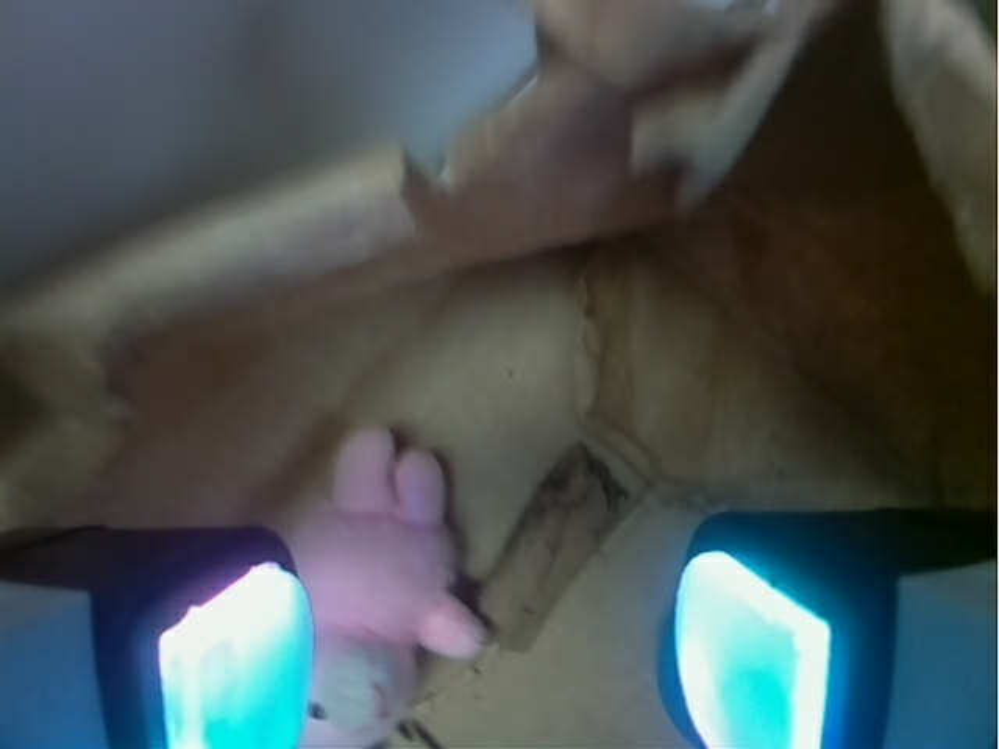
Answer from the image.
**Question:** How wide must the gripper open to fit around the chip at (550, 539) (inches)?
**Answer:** Approximately 0.8 inches.

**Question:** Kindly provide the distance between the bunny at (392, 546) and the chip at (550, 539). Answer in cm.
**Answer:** They're about 4.1 centimeters apart.

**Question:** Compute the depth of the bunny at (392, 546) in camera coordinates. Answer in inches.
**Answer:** The depth is 4.9 inches.

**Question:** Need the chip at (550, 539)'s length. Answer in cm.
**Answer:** I'd say 5.4 centimeters.

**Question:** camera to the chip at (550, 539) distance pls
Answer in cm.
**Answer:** It's about 13.4 centimeters away.

